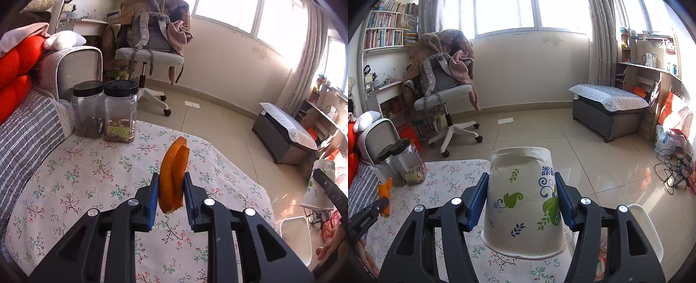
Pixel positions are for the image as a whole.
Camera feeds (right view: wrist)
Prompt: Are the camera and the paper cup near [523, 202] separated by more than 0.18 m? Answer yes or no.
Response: no

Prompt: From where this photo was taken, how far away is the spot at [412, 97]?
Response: Its depth is about 0.874 m.

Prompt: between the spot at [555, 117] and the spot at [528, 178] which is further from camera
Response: That's the spot at [555, 117].

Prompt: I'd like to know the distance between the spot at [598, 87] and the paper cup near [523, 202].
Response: My estimate is 1.322 m.

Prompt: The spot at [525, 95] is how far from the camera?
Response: Roughly 1.652 m from the viewpoint.

